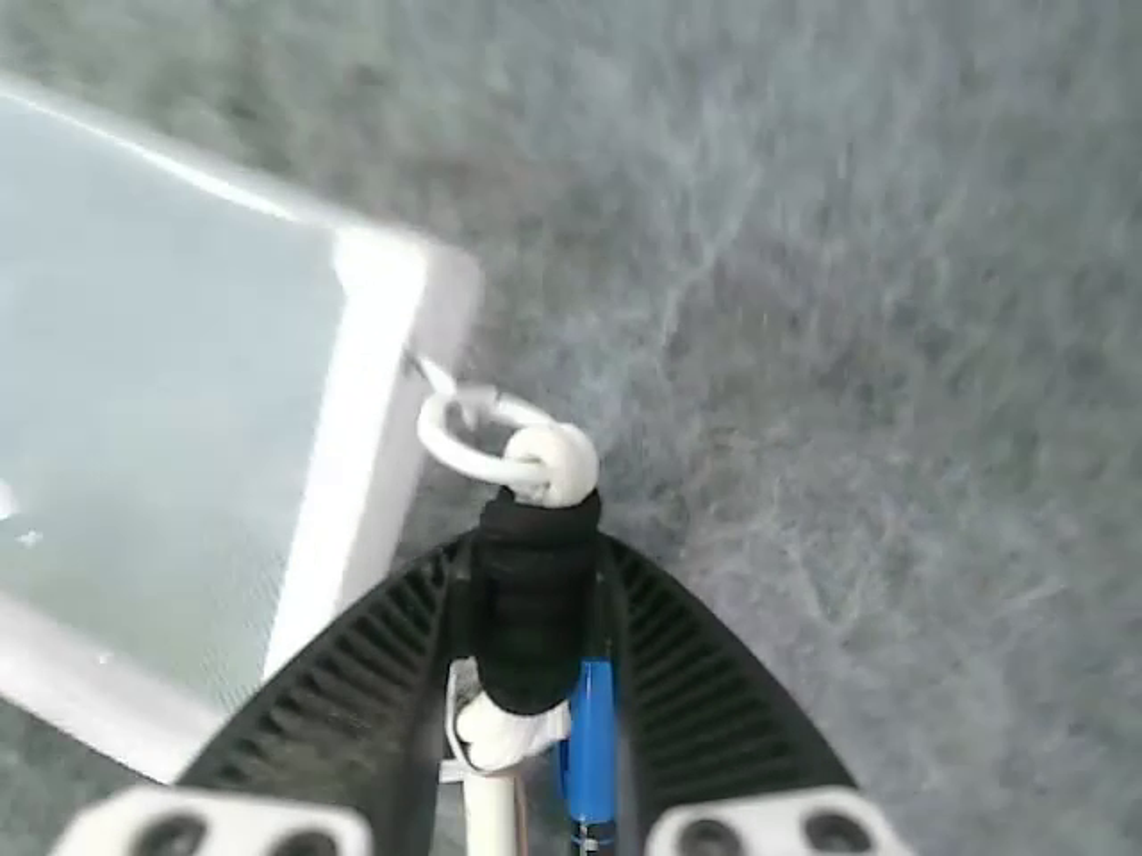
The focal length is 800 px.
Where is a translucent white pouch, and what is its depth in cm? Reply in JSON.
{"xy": [211, 396], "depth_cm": 18.7}
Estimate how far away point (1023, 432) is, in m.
0.18
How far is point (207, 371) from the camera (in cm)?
18.7
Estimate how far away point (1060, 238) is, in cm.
17.5
